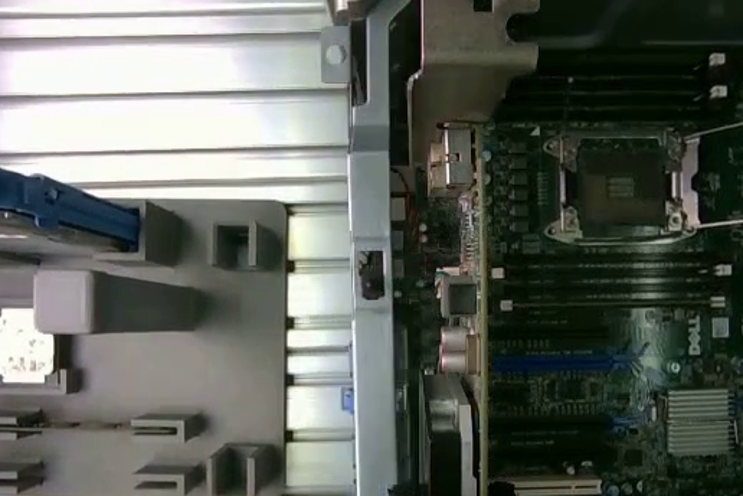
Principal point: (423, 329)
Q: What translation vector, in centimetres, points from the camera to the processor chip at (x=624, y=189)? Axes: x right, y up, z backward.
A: (13.4, 9.4, -37.7)
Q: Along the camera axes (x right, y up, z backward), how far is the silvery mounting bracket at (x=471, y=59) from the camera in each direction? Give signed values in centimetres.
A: (1.1, 5.9, -12.4)
